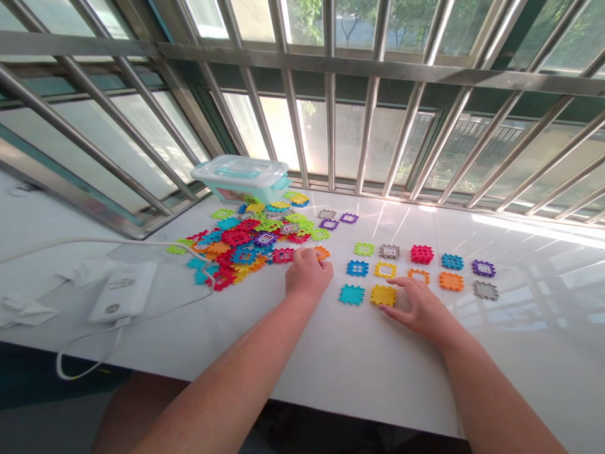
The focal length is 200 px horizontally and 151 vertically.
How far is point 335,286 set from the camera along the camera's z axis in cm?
43.5

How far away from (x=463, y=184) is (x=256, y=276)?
422.8 cm

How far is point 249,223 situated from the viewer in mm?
612

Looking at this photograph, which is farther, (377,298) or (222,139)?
(222,139)

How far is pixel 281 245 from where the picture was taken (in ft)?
1.80

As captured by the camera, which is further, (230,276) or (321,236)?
(321,236)

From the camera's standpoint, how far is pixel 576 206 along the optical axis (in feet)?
1.38

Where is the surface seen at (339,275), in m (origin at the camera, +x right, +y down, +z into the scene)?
(0.088, 0.153, 0.457)

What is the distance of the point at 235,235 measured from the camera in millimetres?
578

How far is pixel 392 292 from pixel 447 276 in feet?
0.50

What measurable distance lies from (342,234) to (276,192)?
1.365ft

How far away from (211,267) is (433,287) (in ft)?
1.75

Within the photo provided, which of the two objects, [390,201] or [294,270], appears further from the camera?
[390,201]

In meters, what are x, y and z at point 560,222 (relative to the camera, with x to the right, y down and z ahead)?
(0.893, -0.025, 0.478)

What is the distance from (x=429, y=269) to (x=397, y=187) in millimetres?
444

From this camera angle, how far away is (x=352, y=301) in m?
0.40

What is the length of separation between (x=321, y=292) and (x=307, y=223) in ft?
0.89

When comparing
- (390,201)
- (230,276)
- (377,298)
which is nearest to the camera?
(377,298)

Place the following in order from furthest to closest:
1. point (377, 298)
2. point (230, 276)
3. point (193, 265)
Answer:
point (193, 265)
point (230, 276)
point (377, 298)

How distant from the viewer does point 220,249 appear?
0.55m

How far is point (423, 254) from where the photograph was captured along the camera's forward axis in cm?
43.1

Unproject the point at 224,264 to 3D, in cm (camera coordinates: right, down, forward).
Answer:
(-17.2, 11.7, 51.7)

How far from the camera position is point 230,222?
63.3 cm
